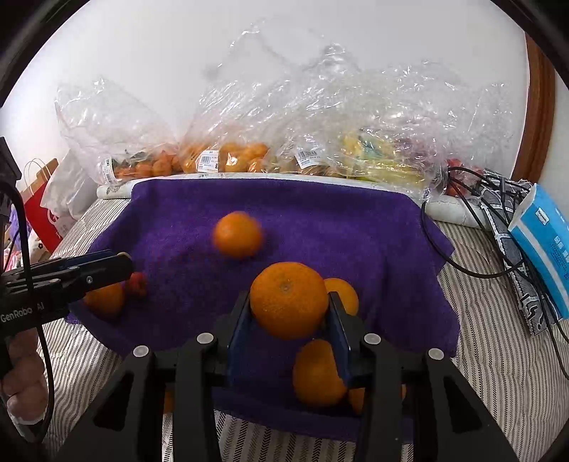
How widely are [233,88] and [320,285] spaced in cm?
32.1

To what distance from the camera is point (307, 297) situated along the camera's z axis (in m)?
0.100

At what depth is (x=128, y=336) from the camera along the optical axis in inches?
5.45

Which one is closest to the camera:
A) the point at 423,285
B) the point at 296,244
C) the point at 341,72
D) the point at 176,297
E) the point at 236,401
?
the point at 236,401

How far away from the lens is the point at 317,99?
256mm

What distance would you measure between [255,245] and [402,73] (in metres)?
0.270

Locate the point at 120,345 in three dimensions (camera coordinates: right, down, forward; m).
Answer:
(-0.116, 0.071, 0.104)

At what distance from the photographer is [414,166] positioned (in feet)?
0.641

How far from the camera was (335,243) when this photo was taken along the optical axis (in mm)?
201

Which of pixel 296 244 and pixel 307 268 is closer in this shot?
pixel 307 268

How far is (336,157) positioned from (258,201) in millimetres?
105

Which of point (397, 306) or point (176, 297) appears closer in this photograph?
point (397, 306)

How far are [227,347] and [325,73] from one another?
34.4 centimetres

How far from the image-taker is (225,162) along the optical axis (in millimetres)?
291

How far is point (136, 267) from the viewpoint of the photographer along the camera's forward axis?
0.639 feet

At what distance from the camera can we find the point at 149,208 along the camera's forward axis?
0.806 ft

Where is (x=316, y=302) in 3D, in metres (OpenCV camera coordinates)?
(0.013, 0.029, 0.101)
